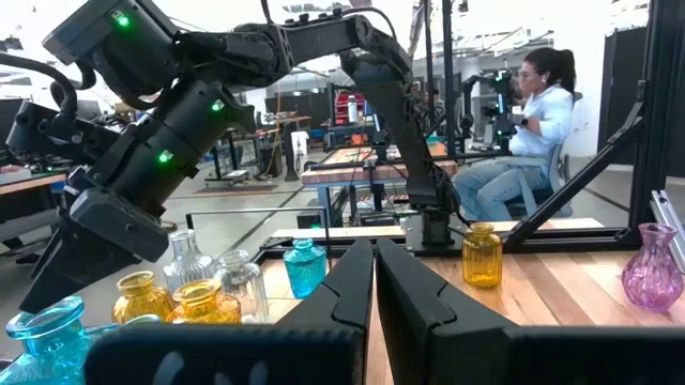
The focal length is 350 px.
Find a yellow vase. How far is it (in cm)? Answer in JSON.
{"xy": [146, 298], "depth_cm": 33.9}
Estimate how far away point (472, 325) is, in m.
0.06
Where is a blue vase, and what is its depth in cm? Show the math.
Pixel: (303, 258)
Edge pixels: (287, 271), (324, 263)
Size in the image = sqrt((324 - 287)**2 + (271 - 263)**2) = 38 px
True size ~ 6.0 cm
Depth = focal length * true size / size in the image = 350 * 6.0 / 38 = 55.3 cm
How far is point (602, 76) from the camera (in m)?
3.61
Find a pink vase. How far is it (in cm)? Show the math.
Pixel: (650, 278)
Edge pixels: (652, 224), (652, 310)
Size in the image = 310 - 224 = 86 px
True size ~ 11.4 cm
Depth = focal length * true size / size in the image = 350 * 11.4 / 86 = 46.4 cm
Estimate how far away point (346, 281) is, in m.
0.07
